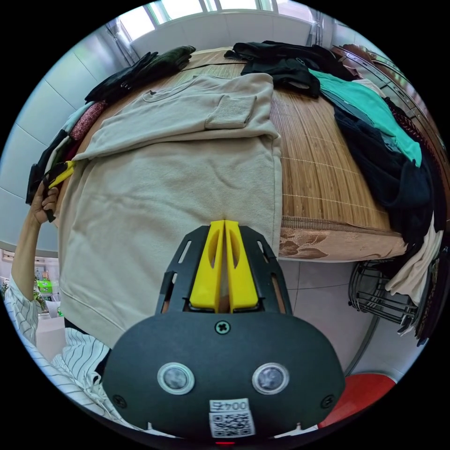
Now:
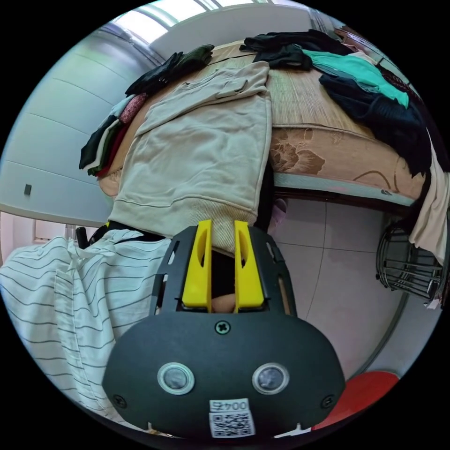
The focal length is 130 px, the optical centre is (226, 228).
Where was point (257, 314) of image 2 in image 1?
on the gripper
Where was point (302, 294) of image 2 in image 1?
hidden
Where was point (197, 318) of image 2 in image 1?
on the gripper
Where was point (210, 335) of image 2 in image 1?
on the gripper
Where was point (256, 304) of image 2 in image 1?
on the gripper
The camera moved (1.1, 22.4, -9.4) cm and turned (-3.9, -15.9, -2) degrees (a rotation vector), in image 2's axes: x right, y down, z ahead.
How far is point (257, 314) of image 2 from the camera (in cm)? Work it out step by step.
Match in image 1: it moves with the camera, so can't triangulate
Estimated depth ≈ 4.9 cm
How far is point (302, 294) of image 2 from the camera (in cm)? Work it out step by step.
Match in image 1: hidden, so can't triangulate
Estimated depth ≈ 65.5 cm
